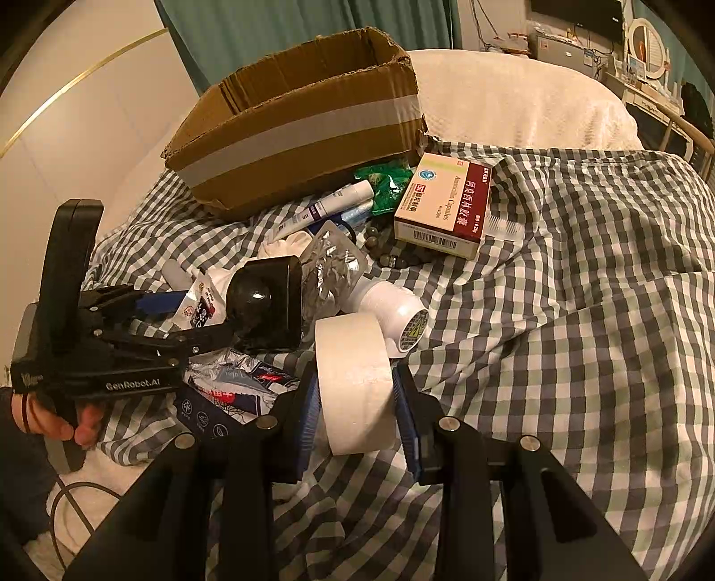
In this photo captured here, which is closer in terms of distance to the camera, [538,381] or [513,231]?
[538,381]

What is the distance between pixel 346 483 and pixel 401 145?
308mm

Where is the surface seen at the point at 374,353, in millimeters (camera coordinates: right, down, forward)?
(7, 23, 114)

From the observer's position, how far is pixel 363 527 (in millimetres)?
117

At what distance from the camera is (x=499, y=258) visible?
0.714ft

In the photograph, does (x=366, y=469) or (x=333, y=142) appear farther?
(x=333, y=142)

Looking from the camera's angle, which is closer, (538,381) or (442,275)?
(538,381)

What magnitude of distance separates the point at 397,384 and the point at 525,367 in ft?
0.326

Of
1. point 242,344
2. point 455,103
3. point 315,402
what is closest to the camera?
point 315,402

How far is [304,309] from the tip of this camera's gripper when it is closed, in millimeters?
101

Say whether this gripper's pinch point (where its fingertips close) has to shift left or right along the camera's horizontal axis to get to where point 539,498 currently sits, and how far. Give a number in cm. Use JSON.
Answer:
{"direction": "right", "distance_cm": 4.3}

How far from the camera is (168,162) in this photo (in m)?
0.219

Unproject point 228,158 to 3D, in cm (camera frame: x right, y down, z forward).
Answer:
(-13.6, -14.8, 23.8)

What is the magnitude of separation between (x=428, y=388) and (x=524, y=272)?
124 mm

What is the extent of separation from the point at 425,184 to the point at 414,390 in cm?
19.7

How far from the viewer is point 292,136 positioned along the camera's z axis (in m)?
0.232

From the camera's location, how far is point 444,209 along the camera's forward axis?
213mm

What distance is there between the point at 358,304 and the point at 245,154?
7.80 inches

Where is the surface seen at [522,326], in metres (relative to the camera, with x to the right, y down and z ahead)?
(0.117, 0.019, 0.169)

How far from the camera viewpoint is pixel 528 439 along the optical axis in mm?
63

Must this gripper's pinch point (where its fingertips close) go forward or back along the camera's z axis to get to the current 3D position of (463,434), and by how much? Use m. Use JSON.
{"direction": "back", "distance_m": 0.060}

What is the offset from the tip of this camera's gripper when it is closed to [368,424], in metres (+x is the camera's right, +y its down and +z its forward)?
(0.004, 0.016, -0.023)

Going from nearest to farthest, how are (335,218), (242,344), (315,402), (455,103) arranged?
(315,402)
(242,344)
(335,218)
(455,103)

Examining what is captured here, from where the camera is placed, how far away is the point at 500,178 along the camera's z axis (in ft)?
0.769

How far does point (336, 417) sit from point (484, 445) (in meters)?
0.061

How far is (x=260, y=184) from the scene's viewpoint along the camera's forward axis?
0.280 meters

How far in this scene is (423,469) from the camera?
63 mm
